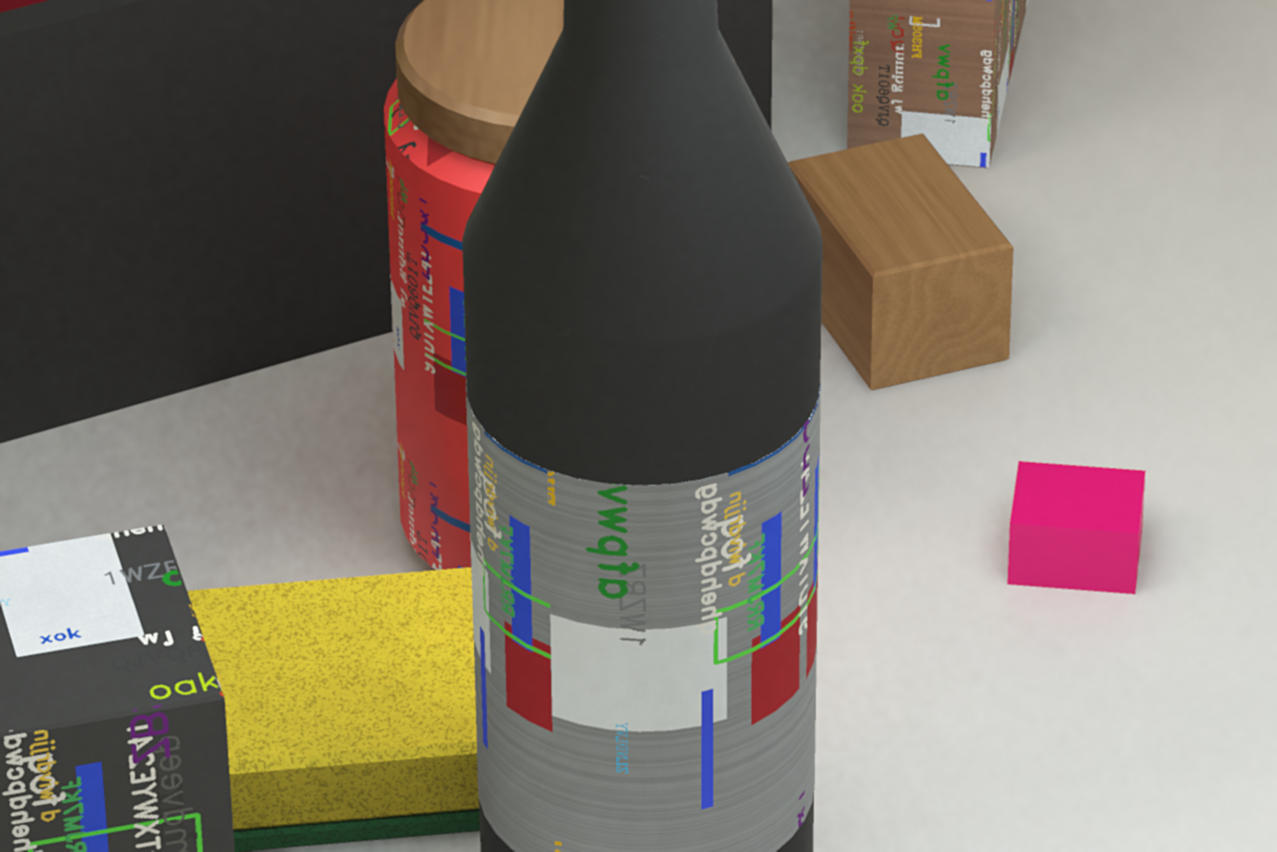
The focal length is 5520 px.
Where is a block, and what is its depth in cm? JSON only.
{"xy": [1075, 527], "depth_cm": 136.1}
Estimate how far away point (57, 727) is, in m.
1.172
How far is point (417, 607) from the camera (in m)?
1.324
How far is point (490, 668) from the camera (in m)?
1.207
